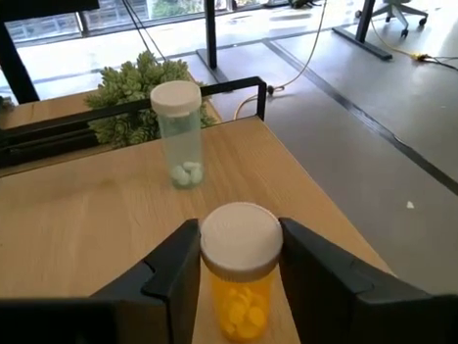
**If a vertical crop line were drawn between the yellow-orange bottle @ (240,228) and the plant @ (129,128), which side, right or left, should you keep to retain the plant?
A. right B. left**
B

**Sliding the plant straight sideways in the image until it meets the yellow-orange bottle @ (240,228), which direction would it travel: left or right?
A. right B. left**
A

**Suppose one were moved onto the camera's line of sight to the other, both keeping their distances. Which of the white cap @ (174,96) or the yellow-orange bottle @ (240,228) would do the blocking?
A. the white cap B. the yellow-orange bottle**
B

